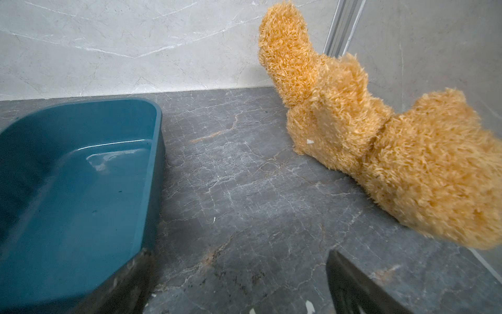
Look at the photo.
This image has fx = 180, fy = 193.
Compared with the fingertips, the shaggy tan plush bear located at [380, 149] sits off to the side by 5.3 inches right.
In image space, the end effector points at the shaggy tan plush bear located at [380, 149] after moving up.
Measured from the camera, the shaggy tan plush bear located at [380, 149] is 6.8 inches away.
